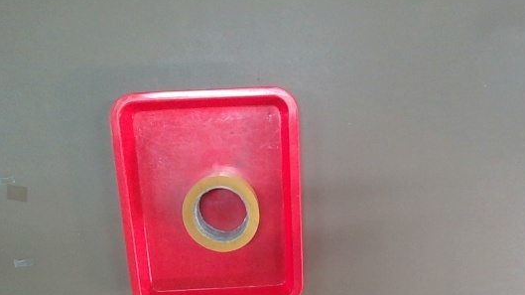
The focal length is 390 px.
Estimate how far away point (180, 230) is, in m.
0.604
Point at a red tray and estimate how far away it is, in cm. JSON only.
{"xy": [207, 159], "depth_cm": 58.3}
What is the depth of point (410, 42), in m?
0.557
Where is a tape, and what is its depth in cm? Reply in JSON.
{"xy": [216, 240], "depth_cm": 57.1}
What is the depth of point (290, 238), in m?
0.597
